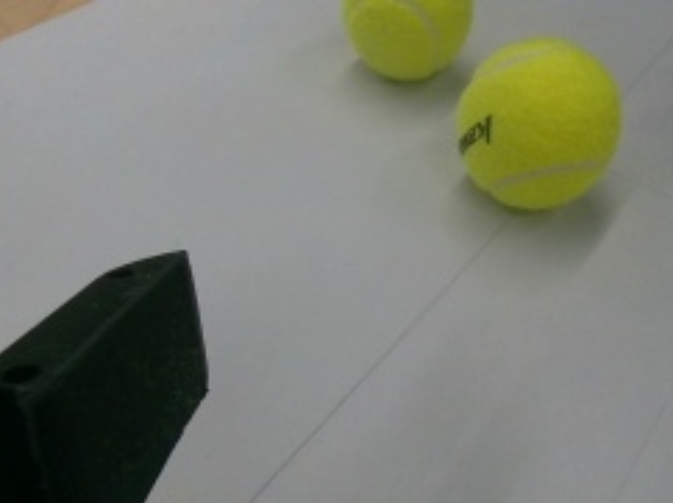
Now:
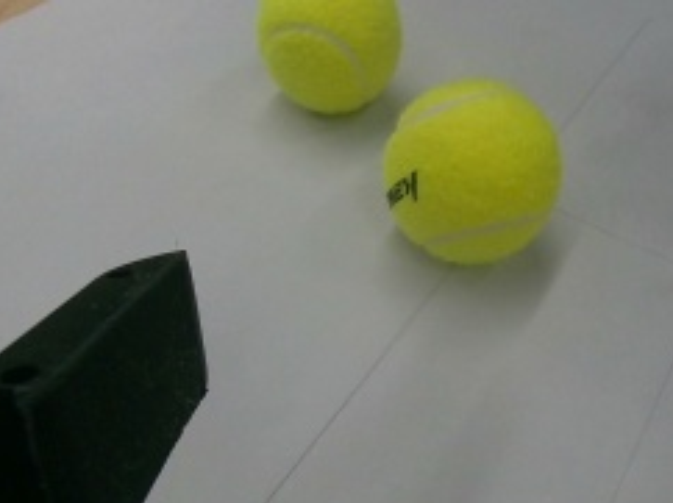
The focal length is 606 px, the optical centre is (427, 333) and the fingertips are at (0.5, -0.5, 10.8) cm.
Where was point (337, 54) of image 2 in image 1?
[416, 21]
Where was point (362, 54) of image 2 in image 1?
[439, 22]
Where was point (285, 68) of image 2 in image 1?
[366, 33]
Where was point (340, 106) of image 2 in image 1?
[413, 73]
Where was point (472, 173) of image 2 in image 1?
[542, 117]
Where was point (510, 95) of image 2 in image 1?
[579, 52]
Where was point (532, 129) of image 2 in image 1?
[598, 81]
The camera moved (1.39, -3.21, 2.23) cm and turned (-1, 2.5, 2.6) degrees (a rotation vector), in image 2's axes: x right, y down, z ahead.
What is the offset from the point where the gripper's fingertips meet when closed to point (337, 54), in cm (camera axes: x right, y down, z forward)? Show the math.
Match in image 1: (416, 21)
Lens distortion: small
With the camera's turn undone = (416, 21) rotated by (1, -2.5, -2.6) degrees = (375, 8)
Shift in y = 8 - 54 = -46 px
Pixels from centre = 8 - 333 = -325 px
Depth = (focal length × move down - pixels from centre × move ahead) / shift = (606 × (-3.21) - (-325) × 2.23) / (-46) = (-1945.26 - (-724.75)) / (-46) = -1220.51 / (-46) = 26.5 cm
Right of the camera = (x - centre x) × depth / focal length = (337 - 427) × 26.5 / 606 = -3.9 cm
Down from the camera = (y - centre y) × depth / focal length = (54 - 333) × 26.5 / 606 = -12.2 cm
From the fingertips = (right, down, depth) - fingertips = (-3.9, -12.2, 26.5) - (0.5, -0.5, 10.8) = (-4.4, -11.7, 15.7) cm
Between the fingers? no
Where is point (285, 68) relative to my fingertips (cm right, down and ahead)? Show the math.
Match in image 1: (366, 33)
Lens distortion: small
With the camera's turn undone = (366, 33) rotated by (1, -2.5, -2.6) degrees = (324, 22)
Shift in y = 22 - 68 = -46 px
Pixels from centre = 22 - 333 = -311 px
Depth = (focal length × move down - pixels from centre × move ahead) / shift = (606 × (-3.21) - (-311) × 2.23) / (-46) = (-1945.26 - (-693.53)) / (-46) = -1251.73 / (-46) = 27.2 cm
Right of the camera = (x - centre x) × depth / focal length = (285 - 427) × 27.2 / 606 = -6.4 cm
Down from the camera = (y - centre y) × depth / focal length = (68 - 333) × 27.2 / 606 = -11.9 cm
From the fingertips = (right, down, depth) - fingertips = (-6.4, -11.9, 27.2) - (0.5, -0.5, 10.8) = (-6.9, -11.4, 16.4) cm
Between the fingers? no
